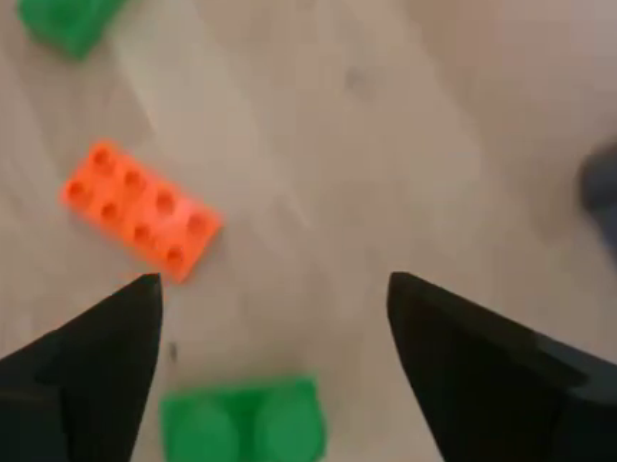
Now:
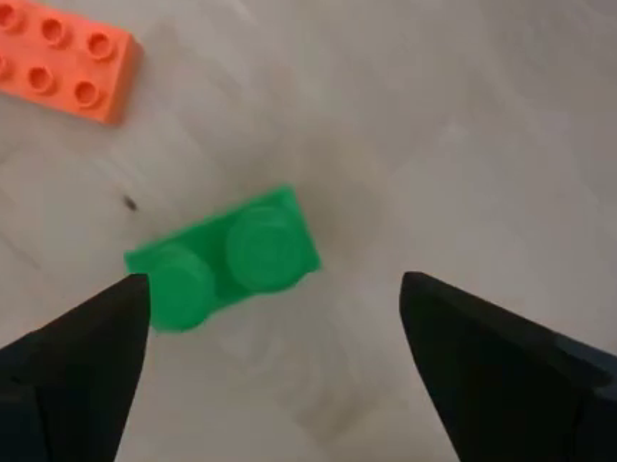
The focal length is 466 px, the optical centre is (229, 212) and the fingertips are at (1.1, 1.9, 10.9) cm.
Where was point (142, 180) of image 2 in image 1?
[190, 335]
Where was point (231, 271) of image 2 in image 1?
[255, 441]
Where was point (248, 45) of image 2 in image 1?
[305, 250]
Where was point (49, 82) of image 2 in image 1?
[148, 240]
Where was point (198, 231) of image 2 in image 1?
[230, 396]
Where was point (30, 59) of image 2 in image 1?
[140, 218]
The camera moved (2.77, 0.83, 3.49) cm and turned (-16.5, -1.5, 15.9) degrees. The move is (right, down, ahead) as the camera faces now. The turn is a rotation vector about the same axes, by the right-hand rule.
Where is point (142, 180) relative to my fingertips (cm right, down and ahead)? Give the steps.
Same point in image 1: (190, 335)
Lens distortion: small
Without the rotation = (190, 335) rotated by (16.5, 1.5, -15.9) degrees = (219, 204)
Shift in x = 219 - 142 = 77 px
Pixels from centre = 219 - 229 = -10 px
Depth = (focal length · move right - pixels from centre · move ahead) / shift = (466 · 2.77 - (-10) · 3.49) / 77 = (1290.82 - (-34.9)) / 77 = 1325.72 / 77 = 17.2 cm
Right of the camera = (x - centre x) · depth / focal length = (142 - 229) · 17.2 / 466 = -3.2 cm
Down from the camera = (y - centre y) · depth / focal length = (180 - 212) · 17.2 / 466 = -1.2 cm
From the fingertips = (right, down, depth) - fingertips = (-3.2, -1.2, 17.2) - (1.1, 1.9, 10.9) = (-4.3, -3.1, 6.3) cm
Between the fingers? no
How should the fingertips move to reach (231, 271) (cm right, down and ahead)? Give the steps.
Same point in image 1: (255, 441)
Lens distortion: small
Without the rotation = (255, 441) rotated by (16.5, 1.5, -15.9) degrees = (303, 278)
Shift in x = 303 - 231 = 72 px
Pixels from centre = 303 - 229 = 74 px
Depth = (focal length · move right - pixels from centre · move ahead) / shift = (466 · 2.77 - 74 · 3.49) / 72 = (1290.82 - 258.26) / 72 = 1032.56 / 72 = 14.3 cm
Right of the camera = (x - centre x) · depth / focal length = (231 - 229) · 14.3 / 466 = 0.1 cm
Down from the camera = (y - centre y) · depth / focal length = (271 - 212) · 14.3 / 466 = 1.8 cm
From the fingertips = (right, down, depth) - fingertips = (0.1, 1.8, 14.3) - (1.1, 1.9, 10.9) = (-1.0, -0.1, 3.4) cm
Between the fingers? no
